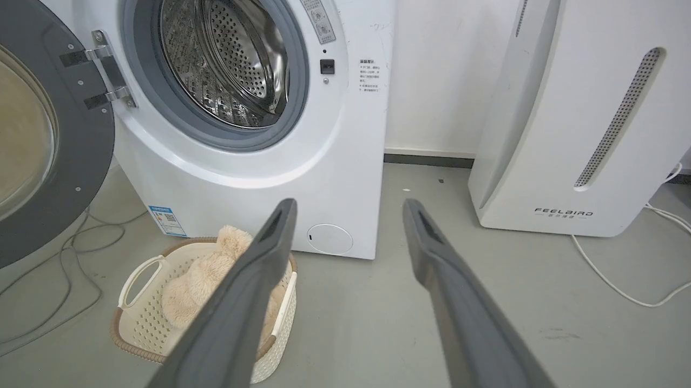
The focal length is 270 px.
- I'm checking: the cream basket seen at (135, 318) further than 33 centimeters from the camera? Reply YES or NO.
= YES
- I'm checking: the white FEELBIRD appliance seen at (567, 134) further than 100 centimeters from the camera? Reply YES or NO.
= NO
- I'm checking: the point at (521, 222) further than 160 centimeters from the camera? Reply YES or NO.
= NO
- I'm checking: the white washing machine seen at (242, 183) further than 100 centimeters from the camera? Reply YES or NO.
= NO
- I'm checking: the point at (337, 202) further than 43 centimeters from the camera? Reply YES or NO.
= YES
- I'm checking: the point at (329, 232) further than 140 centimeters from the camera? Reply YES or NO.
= NO
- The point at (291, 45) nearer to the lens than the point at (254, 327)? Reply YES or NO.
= NO
